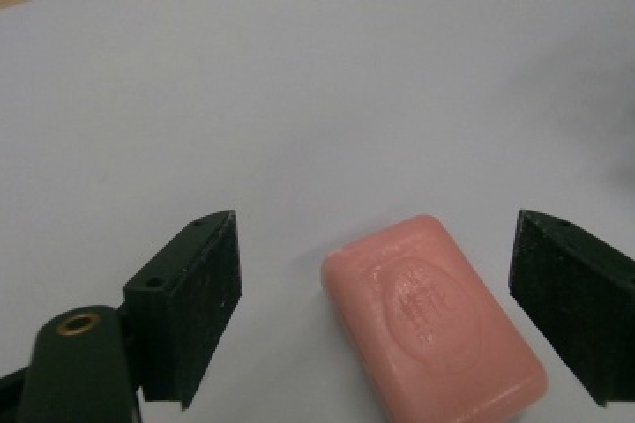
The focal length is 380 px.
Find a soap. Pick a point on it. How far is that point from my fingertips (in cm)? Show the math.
Where the fingertips would meet: pixel (367, 237), depth: about 11.4 cm
Soap: pixel (434, 318), depth: about 13.1 cm
Forward = object depth - fingertip depth = 13.1 - 11.4 = 1.7 cm
Right of the fingertips: about 2.4 cm
Down from the fingertips: about 2.9 cm
Distance = sqrt(forward^2 + right^2 + down^2) = sqrt(1.7^2 + 2.4^2 + 2.9^2) = 4.1 cm
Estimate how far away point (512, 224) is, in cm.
18.6
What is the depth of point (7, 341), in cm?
15.3
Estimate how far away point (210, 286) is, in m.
0.081
